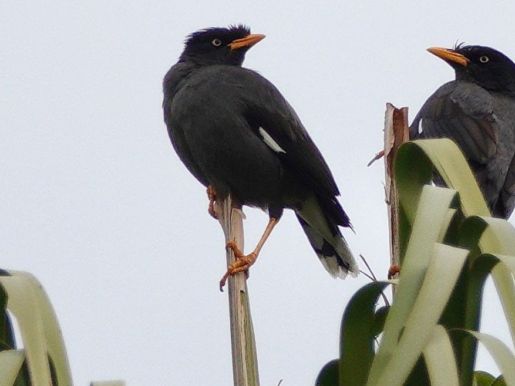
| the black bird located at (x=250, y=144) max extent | 0.8 ft |
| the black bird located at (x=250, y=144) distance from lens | 5.2 ft |
